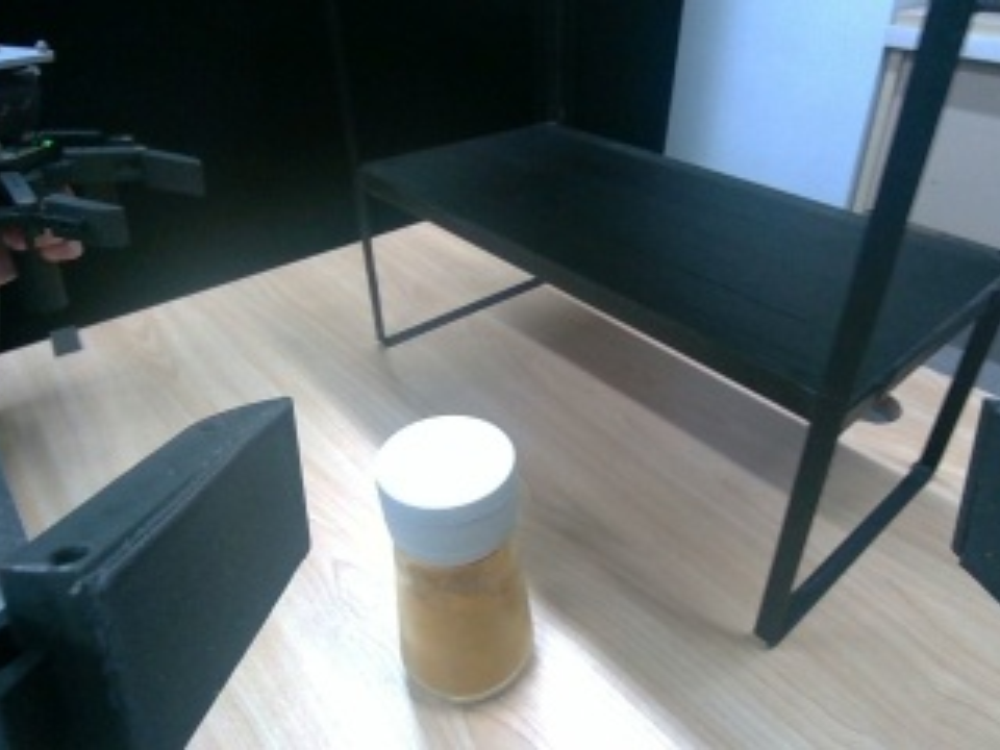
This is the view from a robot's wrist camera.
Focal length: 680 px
width of the white lid (cm): 6.2
camera range to the white lid (cm): 31.0
